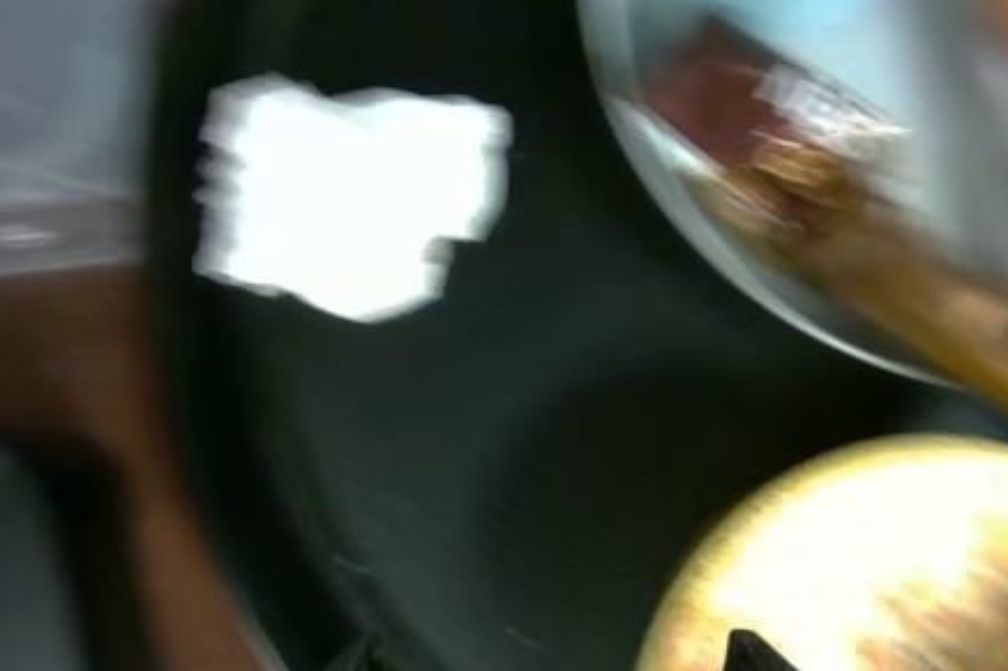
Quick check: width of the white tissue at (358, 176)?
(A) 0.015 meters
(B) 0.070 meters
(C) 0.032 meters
(B)
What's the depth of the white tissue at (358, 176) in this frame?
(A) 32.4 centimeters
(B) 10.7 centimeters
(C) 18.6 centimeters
(C)
